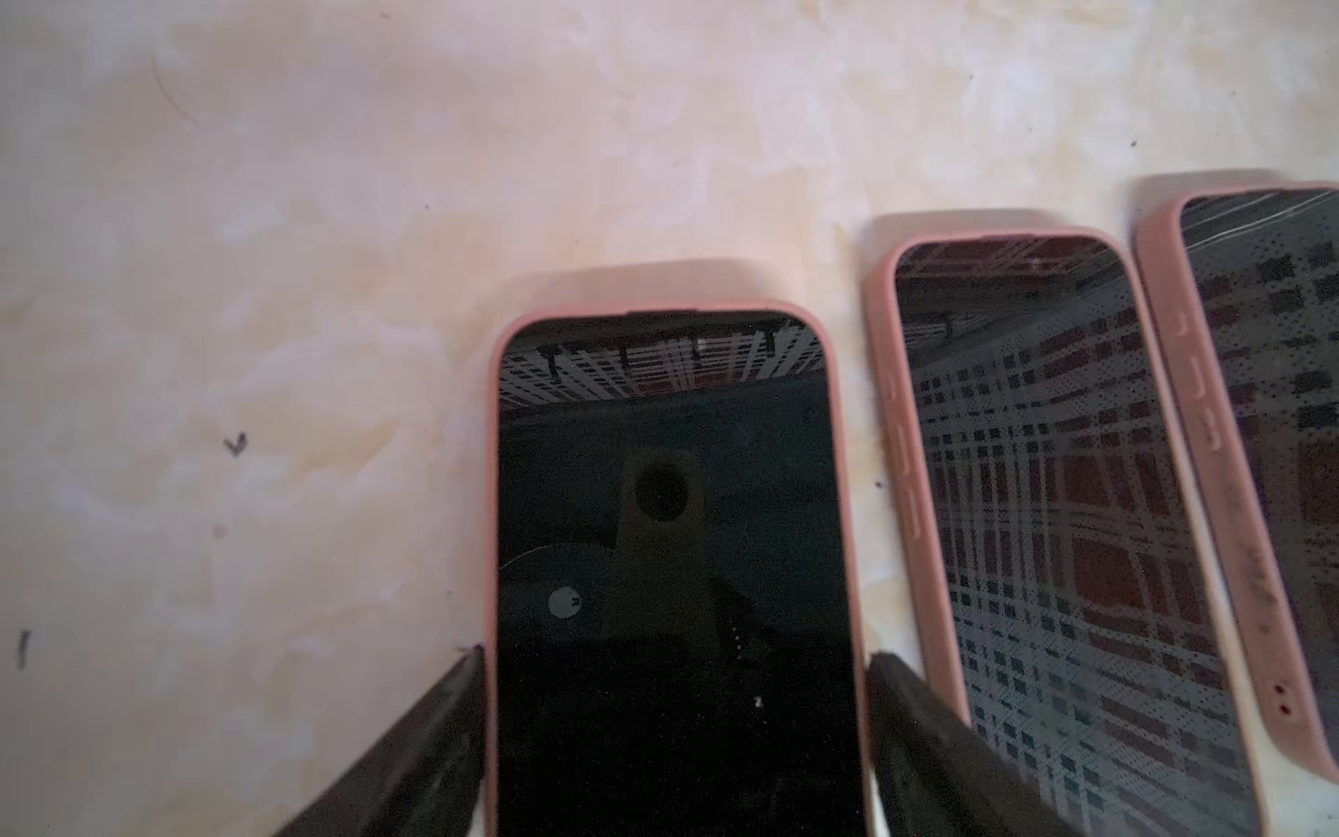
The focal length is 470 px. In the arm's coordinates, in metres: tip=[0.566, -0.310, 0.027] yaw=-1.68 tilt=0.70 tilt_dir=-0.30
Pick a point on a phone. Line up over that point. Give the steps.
Phone: pixel (674, 580)
Where the gripper would land: (674, 683)
Gap right in the image ≈ 0.000 m
Gap up in the image ≈ 0.018 m
Image right, in the arm's axes = (cos(yaw), sin(yaw)) = (cos(-1.68), sin(-1.68)) = (-0.109, -0.994)
Image up, in the arm's axes = (-sin(yaw), cos(yaw)) = (0.994, -0.109)
Move = gap right * image right + gap up * image up = 0.000 * (-0.109, -0.994) + 0.018 * (0.994, -0.109) = (0.018, -0.002) m
Goal = tip + move = (0.566, -0.310) + (0.018, -0.002) = (0.584, -0.312) m
Distance to move = sqrt(0.018^2 + (-0.002)^2) = 0.018 m
Lined up to begin with (within 0.02 m)? 0.018 < 0.02, so yes
